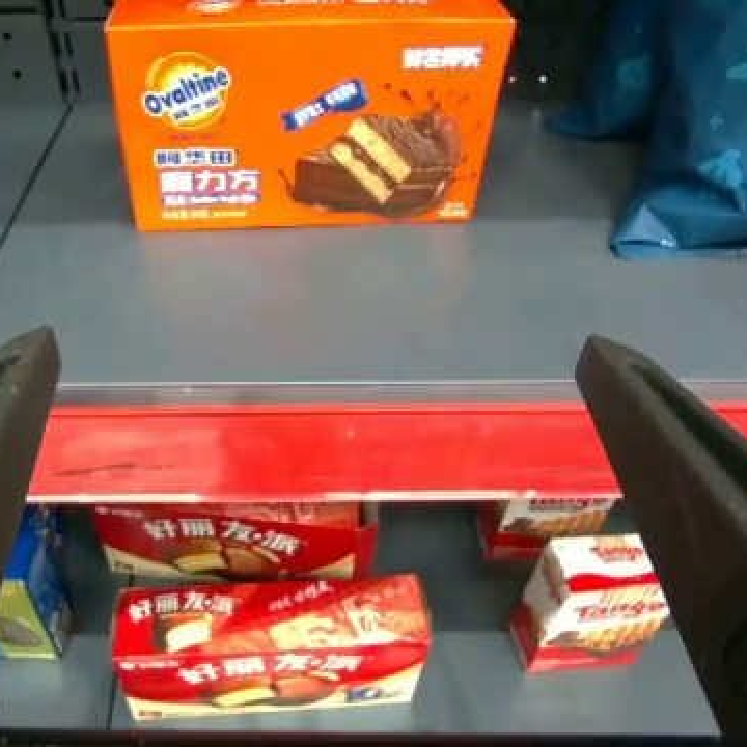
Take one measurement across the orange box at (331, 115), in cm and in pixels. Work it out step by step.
Real size ≈ 17.4 cm
Endpoints: (117, 115), (492, 115)
Size in the image = 492 − 117 = 375 px
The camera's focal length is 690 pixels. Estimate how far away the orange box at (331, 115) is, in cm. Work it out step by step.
Depth = focal length × real size / size in the image = 690 × 17.4 / 375 = 32.0 cm
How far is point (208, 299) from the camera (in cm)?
31.1
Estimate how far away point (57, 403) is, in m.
0.270
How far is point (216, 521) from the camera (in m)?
0.577
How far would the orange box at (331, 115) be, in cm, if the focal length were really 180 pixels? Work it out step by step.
Depth = focal length × real size / size in the image = 180 × 17.4 / 375 = 8.4 cm
